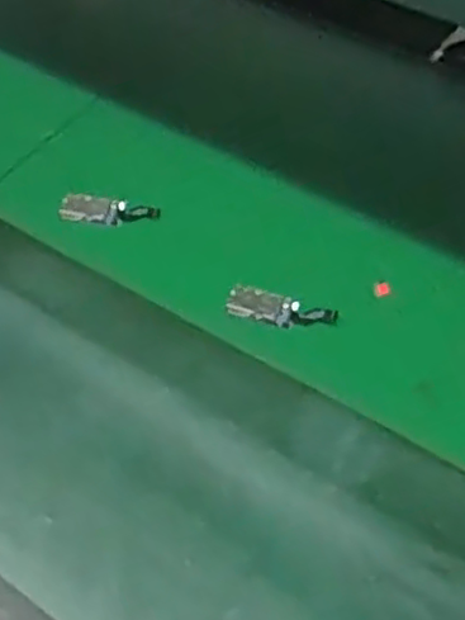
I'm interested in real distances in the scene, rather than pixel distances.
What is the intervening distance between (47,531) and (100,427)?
0.195 feet

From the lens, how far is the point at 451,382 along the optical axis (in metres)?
0.446

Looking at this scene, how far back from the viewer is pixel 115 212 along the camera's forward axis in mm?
508

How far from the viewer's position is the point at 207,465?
1.311ft

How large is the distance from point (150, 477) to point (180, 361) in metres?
0.069

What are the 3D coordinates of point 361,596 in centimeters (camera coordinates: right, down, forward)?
(5.7, 12.9, 37.1)

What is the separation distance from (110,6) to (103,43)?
0.033 m

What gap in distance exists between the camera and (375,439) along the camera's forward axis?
0.414 meters

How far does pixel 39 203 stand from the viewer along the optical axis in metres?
0.520

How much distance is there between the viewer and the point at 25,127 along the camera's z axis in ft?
1.848

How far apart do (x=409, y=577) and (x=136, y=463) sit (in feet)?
0.447

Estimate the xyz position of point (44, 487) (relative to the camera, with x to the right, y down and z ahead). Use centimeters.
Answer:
(-9.2, 8.7, 39.1)

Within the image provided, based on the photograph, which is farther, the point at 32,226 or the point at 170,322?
the point at 32,226

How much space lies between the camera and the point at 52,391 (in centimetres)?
42.0

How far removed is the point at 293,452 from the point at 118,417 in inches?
3.50

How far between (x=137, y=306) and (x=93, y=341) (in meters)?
0.033

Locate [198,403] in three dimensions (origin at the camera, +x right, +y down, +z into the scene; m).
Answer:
(-0.018, 0.049, 0.421)

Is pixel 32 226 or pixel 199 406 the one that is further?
pixel 32 226

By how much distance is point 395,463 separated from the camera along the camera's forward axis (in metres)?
0.405

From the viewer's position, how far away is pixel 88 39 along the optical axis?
0.784m
